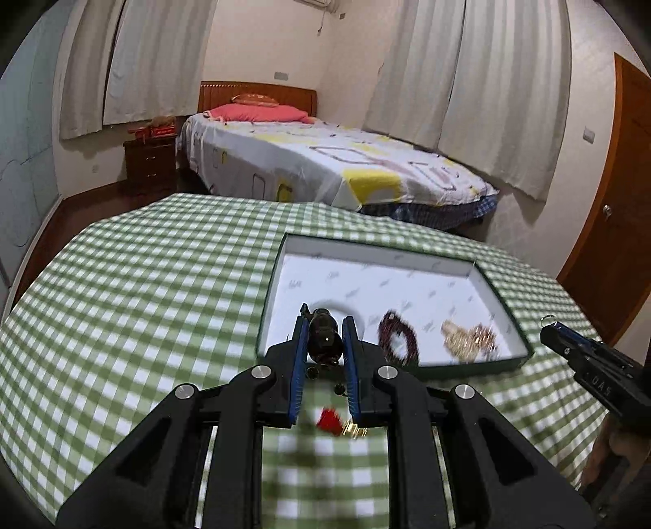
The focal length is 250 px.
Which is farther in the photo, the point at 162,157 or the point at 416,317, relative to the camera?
the point at 162,157

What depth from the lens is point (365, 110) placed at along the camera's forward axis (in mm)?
2106

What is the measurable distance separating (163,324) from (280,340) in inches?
5.22

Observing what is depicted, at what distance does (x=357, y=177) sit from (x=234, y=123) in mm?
1384

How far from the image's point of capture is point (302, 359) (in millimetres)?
88

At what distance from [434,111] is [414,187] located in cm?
126.2

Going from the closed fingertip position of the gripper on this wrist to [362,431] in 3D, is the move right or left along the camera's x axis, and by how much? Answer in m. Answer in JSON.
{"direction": "right", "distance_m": 0.031}

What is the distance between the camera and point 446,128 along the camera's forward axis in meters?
1.52

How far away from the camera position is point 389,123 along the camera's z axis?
1.86 meters

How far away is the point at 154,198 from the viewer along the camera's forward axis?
1.58m

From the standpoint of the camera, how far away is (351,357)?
8.8 centimetres

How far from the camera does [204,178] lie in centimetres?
141.3

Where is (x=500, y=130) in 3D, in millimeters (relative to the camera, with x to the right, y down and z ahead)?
(1135, -857, 1169)

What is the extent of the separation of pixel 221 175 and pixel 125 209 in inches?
38.65

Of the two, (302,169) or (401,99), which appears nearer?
(302,169)

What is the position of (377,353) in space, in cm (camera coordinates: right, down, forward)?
(2.0, 3.4, 8.9)

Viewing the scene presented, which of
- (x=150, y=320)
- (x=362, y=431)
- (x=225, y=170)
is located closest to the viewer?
(x=362, y=431)

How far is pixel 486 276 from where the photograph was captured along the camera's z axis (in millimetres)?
353

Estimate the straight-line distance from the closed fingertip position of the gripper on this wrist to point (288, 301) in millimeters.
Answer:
168

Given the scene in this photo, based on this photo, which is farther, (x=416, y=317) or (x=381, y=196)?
(x=381, y=196)

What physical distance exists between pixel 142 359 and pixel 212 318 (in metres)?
0.09

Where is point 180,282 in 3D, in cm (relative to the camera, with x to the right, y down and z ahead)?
(-18.6, 2.5, 28.3)

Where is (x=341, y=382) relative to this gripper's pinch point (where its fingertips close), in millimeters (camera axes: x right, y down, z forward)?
(15, 75, 81)

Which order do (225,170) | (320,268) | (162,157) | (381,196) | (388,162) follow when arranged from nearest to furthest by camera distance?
(320,268) → (381,196) → (388,162) → (225,170) → (162,157)

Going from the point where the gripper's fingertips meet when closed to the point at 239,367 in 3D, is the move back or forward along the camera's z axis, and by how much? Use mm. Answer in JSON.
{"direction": "forward", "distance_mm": 79}

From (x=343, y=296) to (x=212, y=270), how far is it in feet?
0.59

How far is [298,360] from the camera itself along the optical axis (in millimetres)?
84
